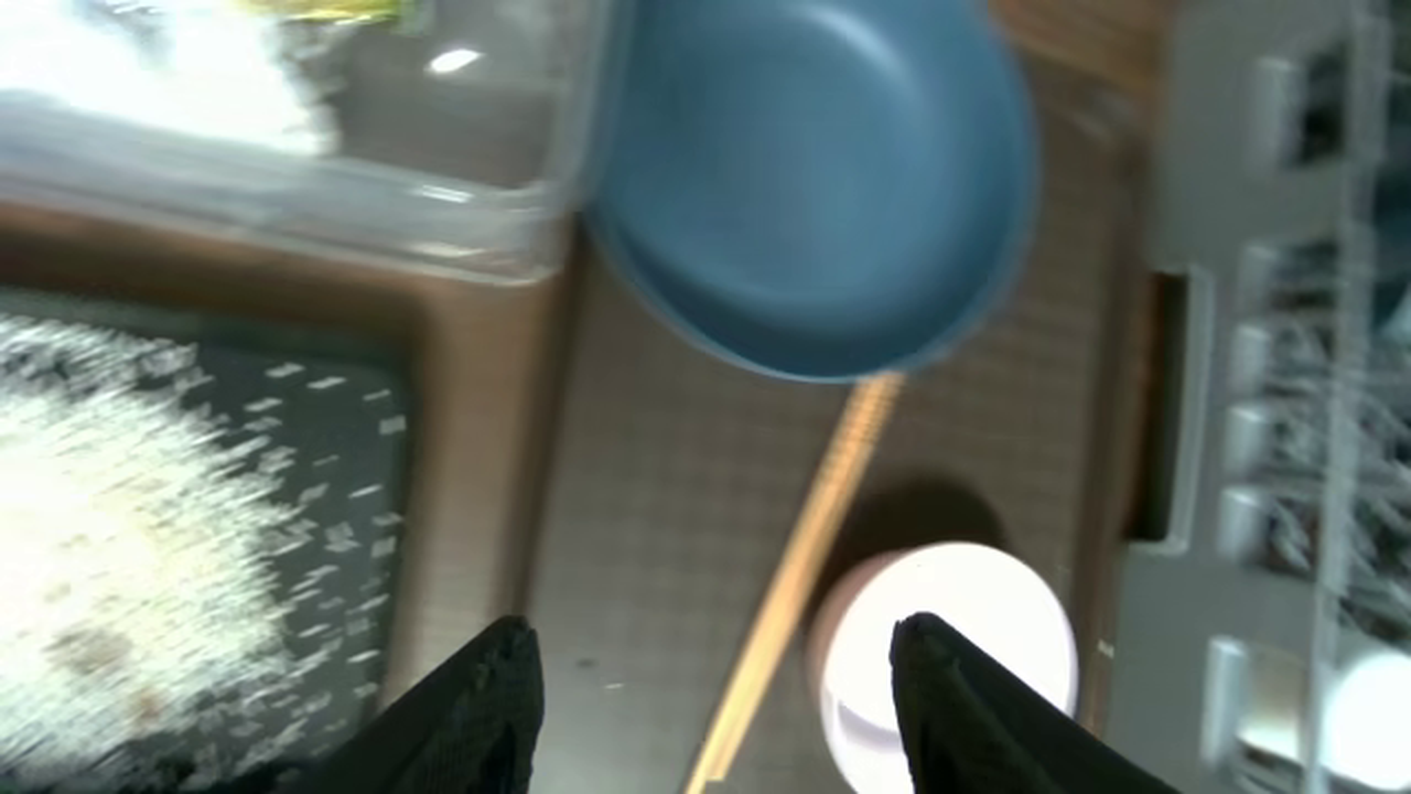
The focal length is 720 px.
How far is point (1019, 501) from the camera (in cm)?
37.0
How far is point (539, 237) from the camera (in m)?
0.304
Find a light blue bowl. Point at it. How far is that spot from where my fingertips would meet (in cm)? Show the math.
Where the fingertips would meet: pixel (703, 651), depth ≈ 9.5 cm
Light blue bowl: pixel (810, 208), depth ≈ 34.3 cm
Forward = object depth − fingertip depth = 34.3 − 9.5 = 24.8 cm
Right of the fingertips ≈ 4.8 cm
Down from the fingertips ≈ -12.5 cm
Straight-line distance = √(forward² + right² + down²) = √(24.8² + 4.8² + (-12.5)²) = 28.2 cm
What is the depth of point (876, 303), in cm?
34.1
